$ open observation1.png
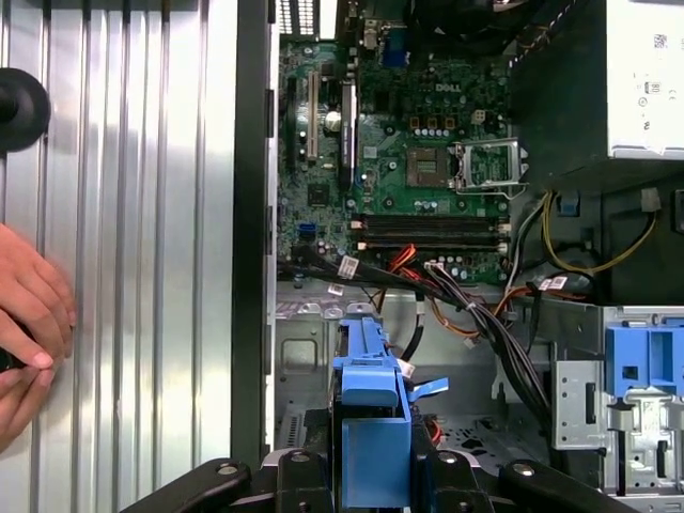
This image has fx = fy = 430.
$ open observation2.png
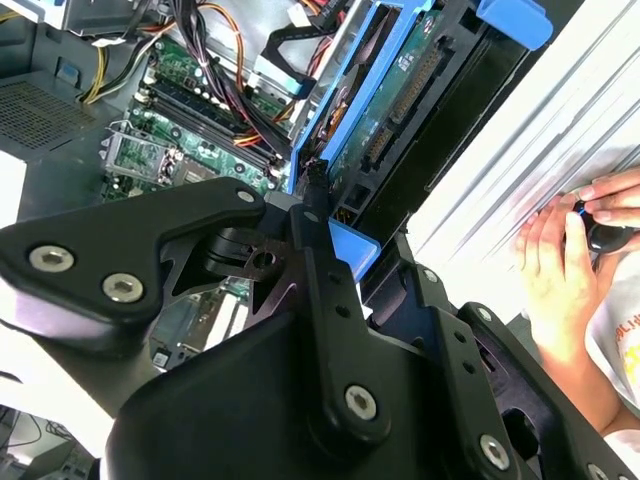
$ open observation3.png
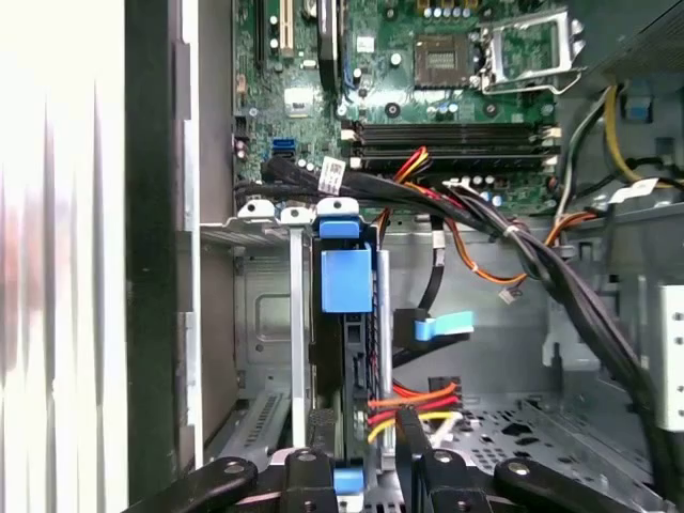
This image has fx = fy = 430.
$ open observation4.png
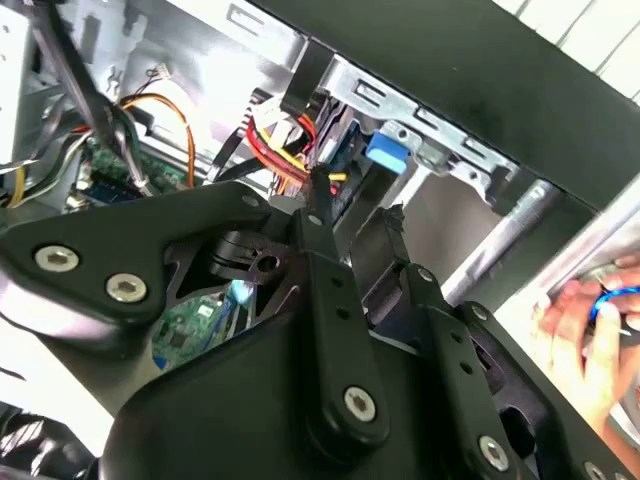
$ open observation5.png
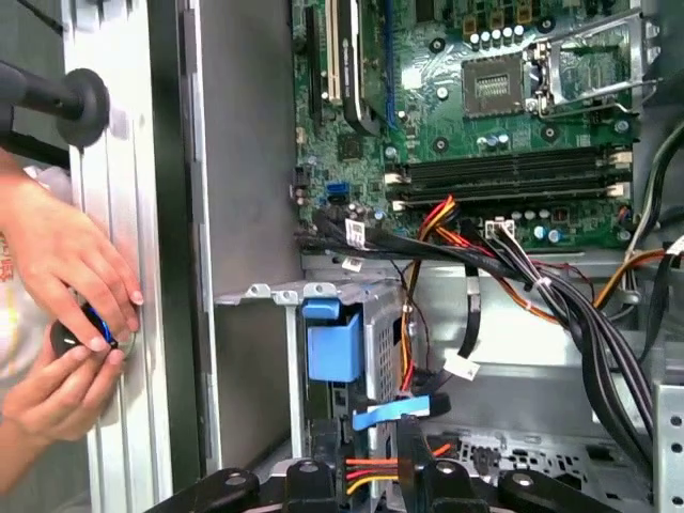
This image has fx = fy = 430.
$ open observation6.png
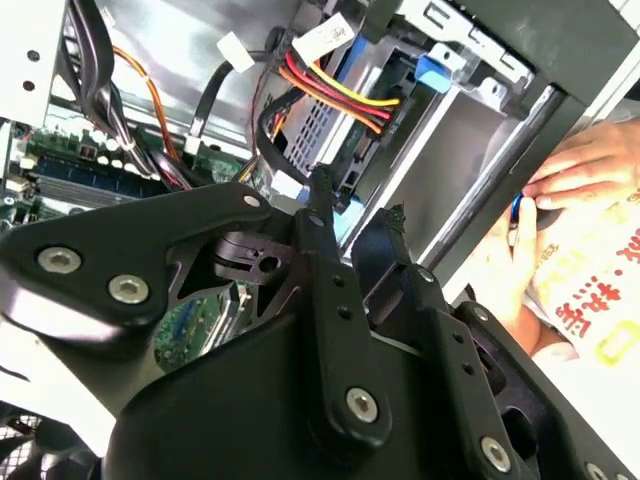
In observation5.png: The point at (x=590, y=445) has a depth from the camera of thirty-one centimetres.
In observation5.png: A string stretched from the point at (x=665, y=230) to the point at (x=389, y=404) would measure twenty-three centimetres.
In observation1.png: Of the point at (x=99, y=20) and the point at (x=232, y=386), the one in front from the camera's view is the point at (x=232, y=386).
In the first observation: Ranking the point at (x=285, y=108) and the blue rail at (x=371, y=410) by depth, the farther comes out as the point at (x=285, y=108).
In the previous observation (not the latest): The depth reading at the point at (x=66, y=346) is forty centimetres.
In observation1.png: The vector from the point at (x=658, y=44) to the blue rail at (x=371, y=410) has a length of thirty-five centimetres.
